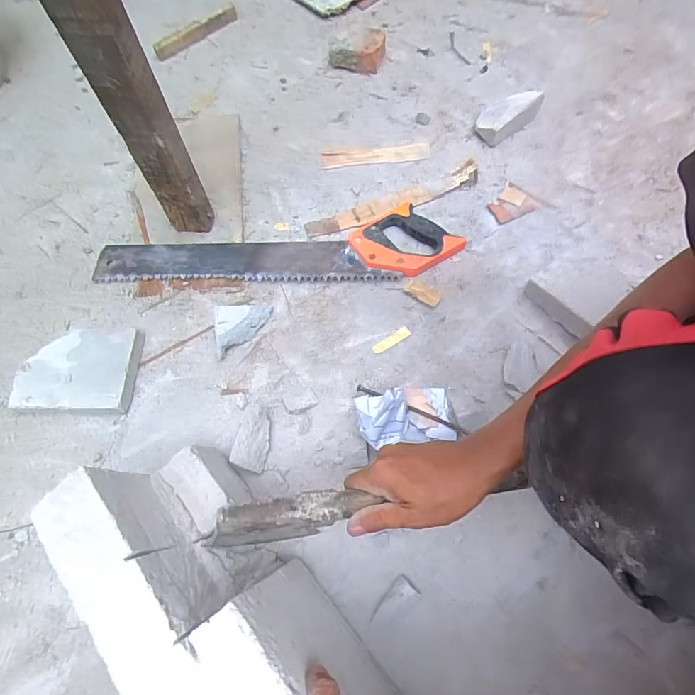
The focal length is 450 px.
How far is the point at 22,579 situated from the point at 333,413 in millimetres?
417

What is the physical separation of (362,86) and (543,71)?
1.138 ft

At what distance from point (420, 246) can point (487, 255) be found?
0.103 metres

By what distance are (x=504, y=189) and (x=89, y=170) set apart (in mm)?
719

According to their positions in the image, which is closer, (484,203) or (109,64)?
(109,64)

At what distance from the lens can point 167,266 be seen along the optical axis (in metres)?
0.692

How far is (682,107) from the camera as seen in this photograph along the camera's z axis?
78.8 cm

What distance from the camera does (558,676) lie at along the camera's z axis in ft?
1.527

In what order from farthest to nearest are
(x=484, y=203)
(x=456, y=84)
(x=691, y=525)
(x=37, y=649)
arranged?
(x=456, y=84) > (x=484, y=203) > (x=37, y=649) > (x=691, y=525)

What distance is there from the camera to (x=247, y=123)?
0.816m

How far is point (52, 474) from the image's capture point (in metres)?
0.576

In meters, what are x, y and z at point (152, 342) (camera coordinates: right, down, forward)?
(-0.282, -0.008, 0.647)

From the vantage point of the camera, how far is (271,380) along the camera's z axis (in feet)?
2.012

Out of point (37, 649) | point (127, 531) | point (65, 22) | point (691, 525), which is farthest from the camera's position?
point (37, 649)

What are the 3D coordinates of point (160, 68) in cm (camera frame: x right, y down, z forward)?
(-37.4, -55.8, 89.4)

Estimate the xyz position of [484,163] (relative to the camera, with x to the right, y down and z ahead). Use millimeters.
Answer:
(230, -310, 752)

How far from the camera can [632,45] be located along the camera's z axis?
2.819 feet

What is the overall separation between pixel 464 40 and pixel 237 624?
103.0cm

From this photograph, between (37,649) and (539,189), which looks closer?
(37,649)

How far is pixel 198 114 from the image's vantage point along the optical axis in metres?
0.837

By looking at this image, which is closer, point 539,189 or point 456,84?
point 539,189

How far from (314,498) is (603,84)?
903 mm

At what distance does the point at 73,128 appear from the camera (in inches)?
33.15
